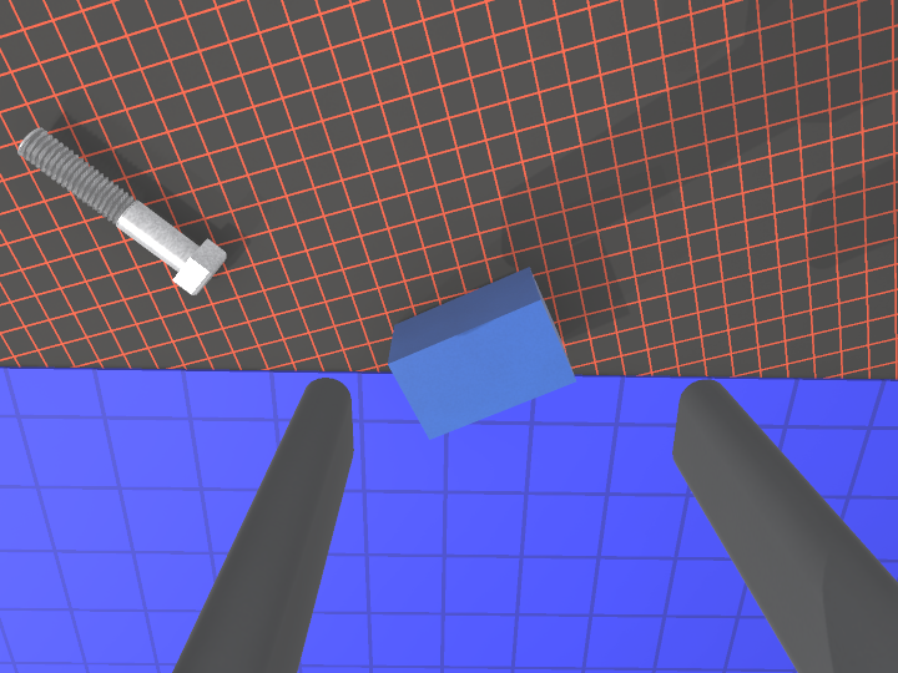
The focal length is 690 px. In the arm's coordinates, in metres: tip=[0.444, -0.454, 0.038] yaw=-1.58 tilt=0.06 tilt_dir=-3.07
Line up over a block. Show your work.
Block: pixel (479, 354)
Going straight down, the gripper lands at: (500, 344)
Error right in the picture ≈ -0.006 m
Error up in the picture ≈ -0.003 m
Picture right, in the arm's axes = (cos(yaw), sin(yaw)) = (cos(-1.58), sin(-1.58)) = (-0.009, -1.000)
Picture up, in the arm's axes = (-sin(yaw), cos(yaw)) = (1.000, -0.009)
Move = error right × picture right + error up × picture up = -0.006 × (-0.009, -1.000) + (-0.003) × (1.000, -0.009) = (-0.003, 0.006) m
Target = tip + move = (0.444, -0.454) + (-0.003, 0.006) = (0.441, -0.448) m
Length of the move = √((-0.003)² + 0.006²) = 0.007 m
Lined up before moving (within 0.02 m)? 0.007 < 0.02, so yes
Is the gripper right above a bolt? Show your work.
Bolt: pixel (124, 211)
Going straight down, the gripper lands at: (500, 344)
Error right in the picture ≈ -0.105 m
Error up in the picture ≈ 0.032 m
Picture right, in the arm's axes = (cos(yaw), sin(yaw)) = (cos(-1.58), sin(-1.58)) = (-0.009, -1.000)
Picture up, in the arm's axes = (-sin(yaw), cos(yaw)) = (1.000, -0.009)
Move = error right × picture right + error up × picture up = -0.105 × (-0.009, -1.000) + 0.032 × (1.000, -0.009) = (0.033, 0.105) m
Target = tip + move = (0.444, -0.454) + (0.033, 0.105) = (0.477, -0.349) m
Length of the move = √(0.033² + 0.105²) = 0.110 m
Lined up (within 0.02 m)? 0.110 ≥ 0.02, so no
